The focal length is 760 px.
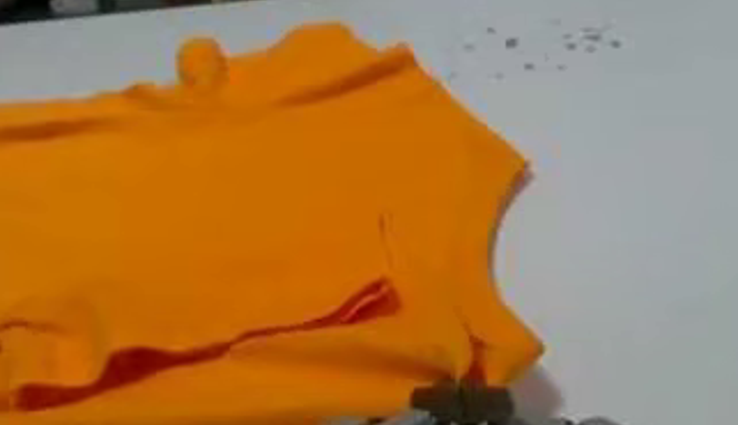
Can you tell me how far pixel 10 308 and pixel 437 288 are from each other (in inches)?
7.35

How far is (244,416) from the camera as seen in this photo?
10.09 inches

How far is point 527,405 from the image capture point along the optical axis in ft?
0.830

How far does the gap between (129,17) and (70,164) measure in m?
0.280

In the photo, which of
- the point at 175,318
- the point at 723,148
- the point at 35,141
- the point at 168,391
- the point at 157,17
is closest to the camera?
the point at 168,391

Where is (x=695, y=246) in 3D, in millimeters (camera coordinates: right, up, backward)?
(136, -14, -306)

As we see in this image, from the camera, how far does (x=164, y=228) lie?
0.377 metres

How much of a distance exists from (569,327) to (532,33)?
29.7 centimetres

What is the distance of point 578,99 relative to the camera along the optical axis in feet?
1.412

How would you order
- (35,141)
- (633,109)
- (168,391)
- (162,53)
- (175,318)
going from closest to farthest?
(168,391) → (175,318) → (633,109) → (35,141) → (162,53)

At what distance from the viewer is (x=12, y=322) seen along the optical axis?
0.330 metres

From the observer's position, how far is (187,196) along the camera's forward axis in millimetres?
401

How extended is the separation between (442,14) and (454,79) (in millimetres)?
119

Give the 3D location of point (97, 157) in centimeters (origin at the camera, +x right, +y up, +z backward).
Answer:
(-15.8, 3.2, -45.8)

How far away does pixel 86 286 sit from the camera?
345 mm

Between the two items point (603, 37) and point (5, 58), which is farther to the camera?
point (5, 58)

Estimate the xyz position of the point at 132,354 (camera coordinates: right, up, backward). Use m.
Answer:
(-0.089, -0.054, -0.295)

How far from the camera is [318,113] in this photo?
459 mm

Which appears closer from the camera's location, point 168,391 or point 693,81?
point 168,391

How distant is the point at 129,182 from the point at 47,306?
0.339 ft

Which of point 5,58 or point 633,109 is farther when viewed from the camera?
point 5,58

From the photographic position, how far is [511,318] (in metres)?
0.280

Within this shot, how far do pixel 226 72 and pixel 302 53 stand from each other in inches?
2.10
